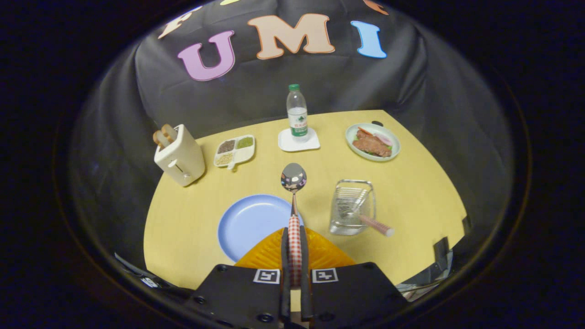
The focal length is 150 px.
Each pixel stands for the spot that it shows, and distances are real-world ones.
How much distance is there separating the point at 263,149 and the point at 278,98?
1.117 feet

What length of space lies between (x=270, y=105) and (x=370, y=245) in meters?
0.750

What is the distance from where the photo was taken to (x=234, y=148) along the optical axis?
0.518 metres

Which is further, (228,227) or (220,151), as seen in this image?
(220,151)

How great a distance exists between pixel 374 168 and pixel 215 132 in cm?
82.2

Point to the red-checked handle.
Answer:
(295, 244)

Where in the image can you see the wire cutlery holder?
[351,208]

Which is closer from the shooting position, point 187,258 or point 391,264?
point 391,264

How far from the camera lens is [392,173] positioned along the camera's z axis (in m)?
0.379

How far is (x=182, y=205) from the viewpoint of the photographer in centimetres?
38.6

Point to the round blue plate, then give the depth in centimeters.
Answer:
(249, 224), 32.7 centimeters

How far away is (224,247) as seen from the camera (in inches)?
10.62

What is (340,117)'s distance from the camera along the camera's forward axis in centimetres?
61.9

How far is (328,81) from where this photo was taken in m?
0.579

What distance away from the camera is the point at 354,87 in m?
0.597

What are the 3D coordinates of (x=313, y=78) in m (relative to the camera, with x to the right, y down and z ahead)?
(0.083, -0.492, 0.566)

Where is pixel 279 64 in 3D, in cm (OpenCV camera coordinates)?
(-7.4, -53.8, 49.7)

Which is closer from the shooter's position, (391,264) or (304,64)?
(391,264)

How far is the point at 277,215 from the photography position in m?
0.335

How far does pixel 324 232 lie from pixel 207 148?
24.10 inches
